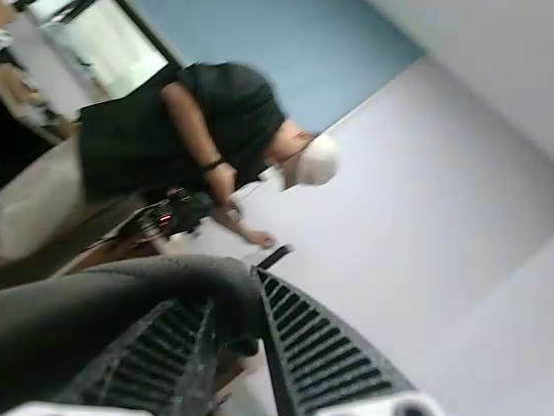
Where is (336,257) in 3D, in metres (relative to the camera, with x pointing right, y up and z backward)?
(0.268, -0.225, -2.069)

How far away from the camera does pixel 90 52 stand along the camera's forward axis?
2.393 m

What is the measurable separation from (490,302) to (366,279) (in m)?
0.498

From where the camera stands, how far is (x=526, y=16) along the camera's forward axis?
5.508 ft

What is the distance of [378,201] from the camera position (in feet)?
6.980

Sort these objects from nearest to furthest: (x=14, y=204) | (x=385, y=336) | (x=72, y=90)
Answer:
(x=14, y=204) → (x=385, y=336) → (x=72, y=90)

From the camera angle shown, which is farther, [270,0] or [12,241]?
[270,0]

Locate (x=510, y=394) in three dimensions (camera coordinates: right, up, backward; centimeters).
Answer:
(85.5, -68.2, -170.6)

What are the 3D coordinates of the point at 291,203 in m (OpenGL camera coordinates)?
(0.066, 0.021, -2.146)

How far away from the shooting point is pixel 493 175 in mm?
2135

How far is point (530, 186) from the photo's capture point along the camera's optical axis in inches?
83.09

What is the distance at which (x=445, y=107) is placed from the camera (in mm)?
2221

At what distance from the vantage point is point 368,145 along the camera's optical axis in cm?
218.8

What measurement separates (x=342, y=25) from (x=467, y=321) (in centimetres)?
155.0

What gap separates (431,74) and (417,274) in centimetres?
99.1

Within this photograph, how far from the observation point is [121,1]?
8.011ft

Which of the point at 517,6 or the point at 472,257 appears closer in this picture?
the point at 517,6

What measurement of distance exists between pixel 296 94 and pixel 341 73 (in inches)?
10.12

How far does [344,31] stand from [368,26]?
0.424ft

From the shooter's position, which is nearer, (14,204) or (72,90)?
(14,204)

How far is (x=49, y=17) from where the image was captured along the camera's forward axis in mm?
2403

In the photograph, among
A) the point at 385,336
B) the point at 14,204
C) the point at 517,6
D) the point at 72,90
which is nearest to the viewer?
the point at 14,204

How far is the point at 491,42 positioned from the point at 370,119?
597 mm
